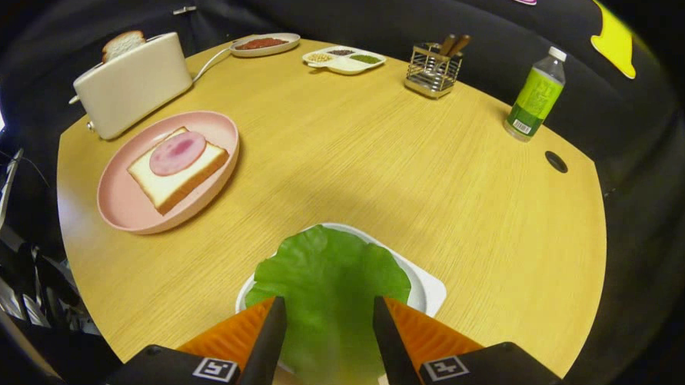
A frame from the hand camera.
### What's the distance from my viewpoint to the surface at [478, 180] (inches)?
11.4

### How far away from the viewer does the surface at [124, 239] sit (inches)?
8.2

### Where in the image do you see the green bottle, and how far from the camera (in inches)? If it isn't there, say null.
[535, 101], 11.8 inches

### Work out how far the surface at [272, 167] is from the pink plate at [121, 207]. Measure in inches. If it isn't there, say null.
8.0

